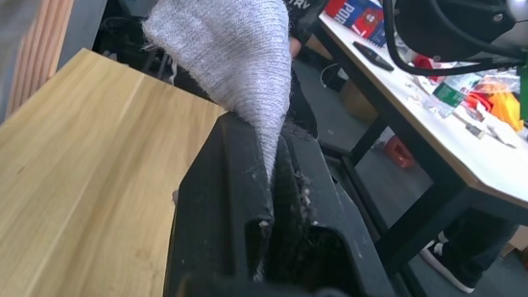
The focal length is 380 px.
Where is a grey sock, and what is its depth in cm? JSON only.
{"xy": [219, 19], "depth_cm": 8.5}
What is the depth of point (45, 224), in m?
0.344
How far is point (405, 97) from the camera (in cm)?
98.5
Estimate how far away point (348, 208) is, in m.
0.066
